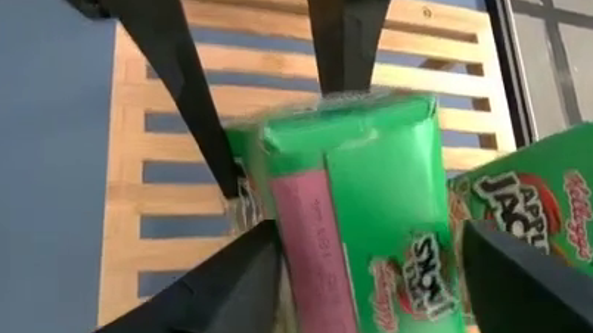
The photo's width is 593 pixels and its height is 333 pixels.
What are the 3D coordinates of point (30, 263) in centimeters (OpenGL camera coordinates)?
(-19.5, -7.1, -37.0)

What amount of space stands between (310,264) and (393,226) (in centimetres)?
1.7

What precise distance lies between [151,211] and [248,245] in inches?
6.41

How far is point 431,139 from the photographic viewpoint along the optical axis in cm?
9.5

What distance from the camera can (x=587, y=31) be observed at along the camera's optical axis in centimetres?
192.2

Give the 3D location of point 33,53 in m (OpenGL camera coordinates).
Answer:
(-0.217, 0.094, -0.414)

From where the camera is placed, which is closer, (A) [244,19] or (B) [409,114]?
(B) [409,114]

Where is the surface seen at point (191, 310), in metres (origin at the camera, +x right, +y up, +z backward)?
(-0.014, -0.020, -0.067)

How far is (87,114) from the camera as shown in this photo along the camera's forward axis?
41.2 cm

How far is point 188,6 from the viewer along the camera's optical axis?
27.6cm

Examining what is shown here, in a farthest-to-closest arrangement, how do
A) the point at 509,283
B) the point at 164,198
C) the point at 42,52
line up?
the point at 42,52
the point at 164,198
the point at 509,283

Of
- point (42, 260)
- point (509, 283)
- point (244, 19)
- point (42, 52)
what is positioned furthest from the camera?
point (42, 52)

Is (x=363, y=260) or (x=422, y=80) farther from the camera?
(x=422, y=80)

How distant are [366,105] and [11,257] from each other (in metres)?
0.357

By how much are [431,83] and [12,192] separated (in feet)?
1.050

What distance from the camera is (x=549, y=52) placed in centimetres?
180.7

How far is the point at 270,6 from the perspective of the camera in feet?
0.966

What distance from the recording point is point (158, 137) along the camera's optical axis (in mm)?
251

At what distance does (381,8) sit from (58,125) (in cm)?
33.5

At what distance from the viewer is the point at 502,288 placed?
8.6 cm

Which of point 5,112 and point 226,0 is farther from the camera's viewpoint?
point 5,112

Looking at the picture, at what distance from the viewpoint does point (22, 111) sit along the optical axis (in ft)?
1.308

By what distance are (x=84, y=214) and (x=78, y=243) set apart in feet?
0.076
